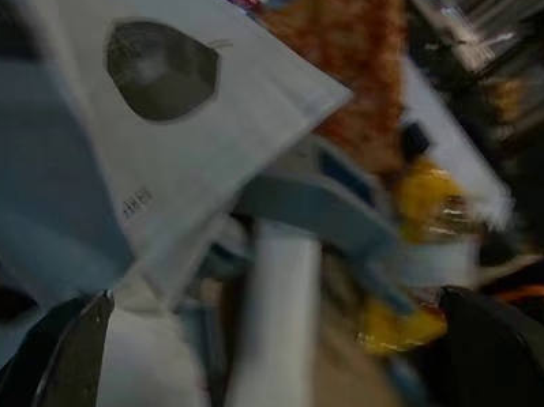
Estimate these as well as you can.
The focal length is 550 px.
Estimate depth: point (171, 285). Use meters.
0.162 m from the camera.
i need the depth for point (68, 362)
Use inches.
Maybe 3.2 in.
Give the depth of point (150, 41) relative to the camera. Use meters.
It's roughly 0.197 m from the lens.
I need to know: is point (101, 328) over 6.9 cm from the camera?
yes
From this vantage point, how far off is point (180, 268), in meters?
0.168 m.
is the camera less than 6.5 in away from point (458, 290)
yes
